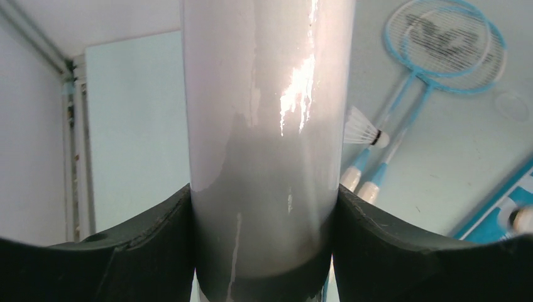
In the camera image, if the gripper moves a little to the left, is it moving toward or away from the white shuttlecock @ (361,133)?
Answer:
Away from
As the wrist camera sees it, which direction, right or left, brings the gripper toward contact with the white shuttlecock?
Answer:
Right
